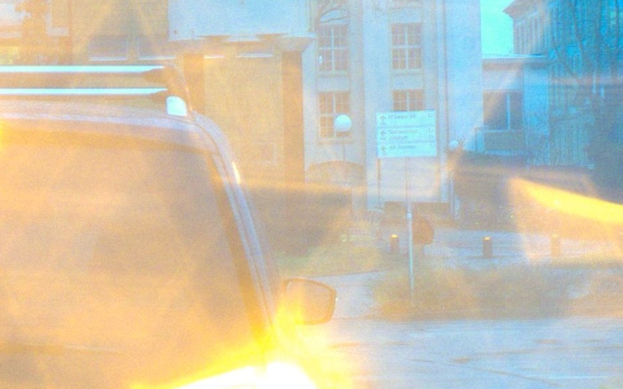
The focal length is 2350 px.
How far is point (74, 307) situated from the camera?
4744 millimetres

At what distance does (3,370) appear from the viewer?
471 centimetres

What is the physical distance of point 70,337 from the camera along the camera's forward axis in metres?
4.76

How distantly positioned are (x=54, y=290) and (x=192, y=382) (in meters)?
0.34

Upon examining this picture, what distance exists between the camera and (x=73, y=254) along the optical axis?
15.5 ft

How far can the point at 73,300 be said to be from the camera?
475 centimetres

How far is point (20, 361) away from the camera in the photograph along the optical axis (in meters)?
4.71

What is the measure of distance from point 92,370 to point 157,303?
0.19 meters

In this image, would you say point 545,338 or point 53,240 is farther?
point 545,338

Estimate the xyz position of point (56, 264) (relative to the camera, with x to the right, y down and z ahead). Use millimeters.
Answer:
(-520, 141, 4760)

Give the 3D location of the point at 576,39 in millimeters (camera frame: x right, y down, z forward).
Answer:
(1424, -834, 12739)

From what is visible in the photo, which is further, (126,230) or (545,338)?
(545,338)

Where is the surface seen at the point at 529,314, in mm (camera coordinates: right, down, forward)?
(1173, 646, 12669)

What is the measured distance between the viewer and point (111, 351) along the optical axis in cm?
472

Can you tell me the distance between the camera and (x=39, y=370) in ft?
15.5

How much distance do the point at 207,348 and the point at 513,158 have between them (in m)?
8.18

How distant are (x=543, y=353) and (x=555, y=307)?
10.6 inches

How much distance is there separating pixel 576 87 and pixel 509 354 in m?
1.48

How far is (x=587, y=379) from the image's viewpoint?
12.7m

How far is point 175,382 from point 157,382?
36mm

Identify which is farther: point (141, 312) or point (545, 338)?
point (545, 338)
